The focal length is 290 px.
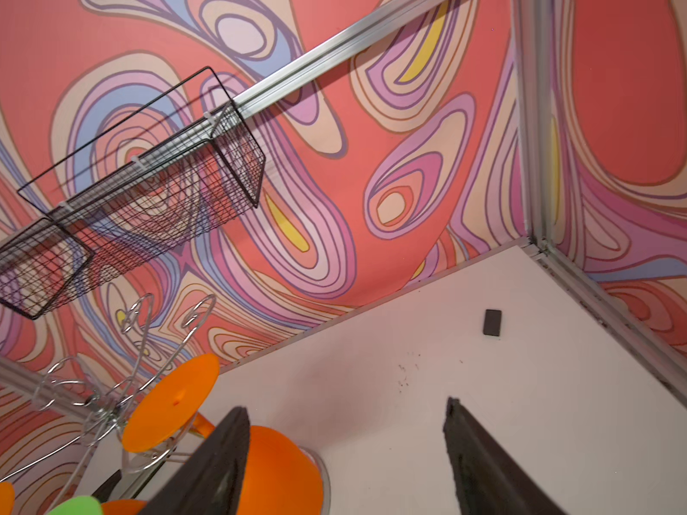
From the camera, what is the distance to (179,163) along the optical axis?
0.489 meters

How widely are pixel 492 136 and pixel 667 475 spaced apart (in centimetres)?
46.9

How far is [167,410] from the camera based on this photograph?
0.689 feet

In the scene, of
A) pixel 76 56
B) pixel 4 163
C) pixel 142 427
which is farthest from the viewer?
pixel 4 163

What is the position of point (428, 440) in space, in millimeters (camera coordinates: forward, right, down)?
(426, 125, 252)

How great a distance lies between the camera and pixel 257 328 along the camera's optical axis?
708 mm

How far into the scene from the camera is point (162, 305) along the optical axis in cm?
64.8

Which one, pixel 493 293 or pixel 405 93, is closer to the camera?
pixel 405 93

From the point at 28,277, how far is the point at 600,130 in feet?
3.309

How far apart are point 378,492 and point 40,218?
0.652 metres

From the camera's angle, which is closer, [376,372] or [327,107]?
[327,107]

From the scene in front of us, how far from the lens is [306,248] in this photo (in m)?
0.603

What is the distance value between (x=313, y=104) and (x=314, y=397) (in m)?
0.494

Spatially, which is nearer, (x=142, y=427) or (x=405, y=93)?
(x=142, y=427)

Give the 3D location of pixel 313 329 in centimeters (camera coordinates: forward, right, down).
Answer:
(70.8, -7.4, 16.6)

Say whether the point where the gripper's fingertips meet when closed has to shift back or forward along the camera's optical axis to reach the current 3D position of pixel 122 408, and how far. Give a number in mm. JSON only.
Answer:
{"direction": "forward", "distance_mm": 173}

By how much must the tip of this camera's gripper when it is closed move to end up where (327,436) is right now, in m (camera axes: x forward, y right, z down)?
(0.401, -0.026, 0.237)

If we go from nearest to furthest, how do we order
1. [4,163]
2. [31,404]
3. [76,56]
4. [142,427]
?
[142,427]
[76,56]
[4,163]
[31,404]

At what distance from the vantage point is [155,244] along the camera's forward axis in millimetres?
564

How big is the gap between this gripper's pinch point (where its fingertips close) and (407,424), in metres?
0.420

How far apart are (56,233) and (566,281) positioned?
3.119 ft

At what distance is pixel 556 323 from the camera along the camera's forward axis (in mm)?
458

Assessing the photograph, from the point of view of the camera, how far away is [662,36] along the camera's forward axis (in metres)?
0.273

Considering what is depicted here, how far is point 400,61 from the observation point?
436mm

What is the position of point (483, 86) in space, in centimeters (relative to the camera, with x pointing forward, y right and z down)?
(46.4, 22.4, -25.8)

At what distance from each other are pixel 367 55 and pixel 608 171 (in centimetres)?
36.9

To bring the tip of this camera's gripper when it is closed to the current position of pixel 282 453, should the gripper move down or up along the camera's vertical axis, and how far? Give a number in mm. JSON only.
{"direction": "down", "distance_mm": 117}
